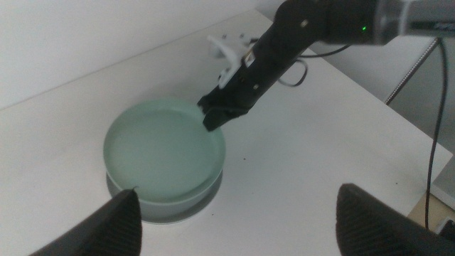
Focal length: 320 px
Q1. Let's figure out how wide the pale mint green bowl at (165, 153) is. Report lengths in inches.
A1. 6.8

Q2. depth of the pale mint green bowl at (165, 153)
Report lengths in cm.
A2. 49.7

